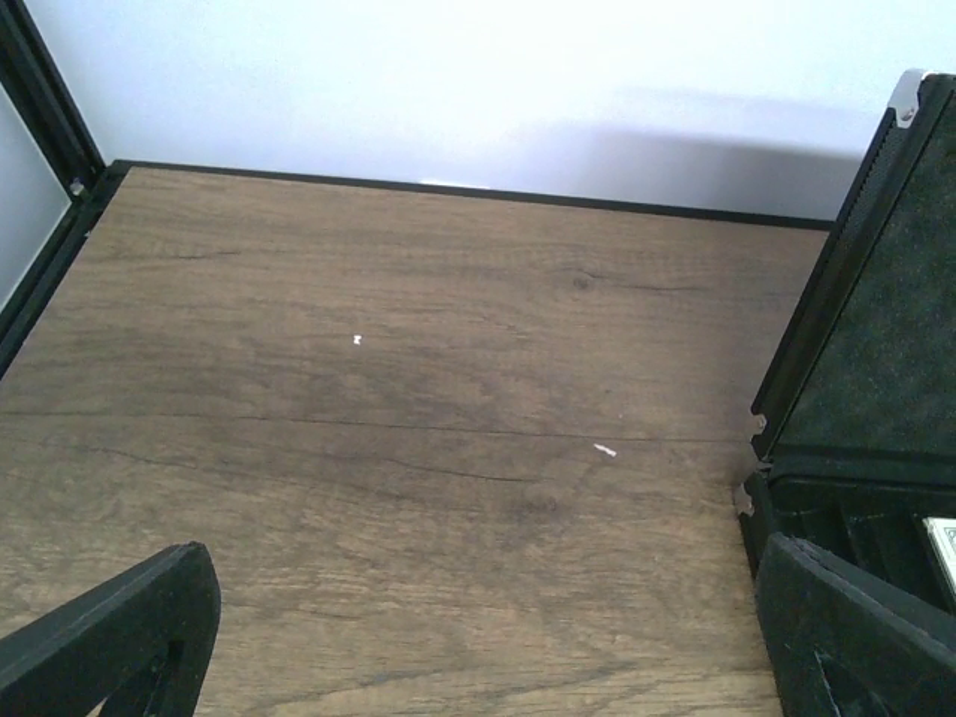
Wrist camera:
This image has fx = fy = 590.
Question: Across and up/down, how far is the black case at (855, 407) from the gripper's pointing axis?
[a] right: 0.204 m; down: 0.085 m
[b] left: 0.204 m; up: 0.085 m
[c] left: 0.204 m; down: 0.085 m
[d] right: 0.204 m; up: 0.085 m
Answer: a

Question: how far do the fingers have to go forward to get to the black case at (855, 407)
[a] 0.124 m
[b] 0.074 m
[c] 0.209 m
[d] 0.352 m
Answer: c

